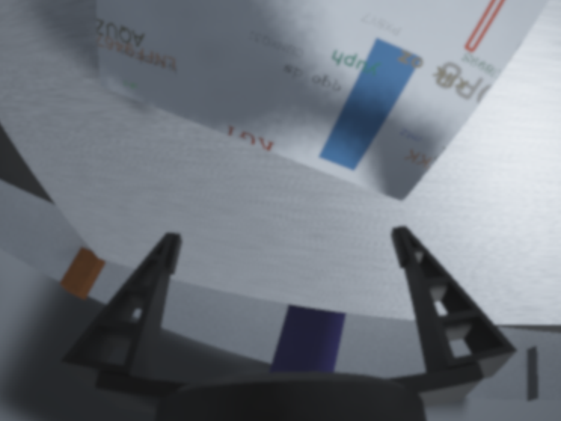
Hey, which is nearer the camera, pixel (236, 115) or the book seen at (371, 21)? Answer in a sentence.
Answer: The book seen at (371, 21) is closer.
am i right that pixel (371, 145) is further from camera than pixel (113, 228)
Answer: No
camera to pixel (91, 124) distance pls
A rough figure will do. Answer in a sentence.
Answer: The depth is 179 mm.
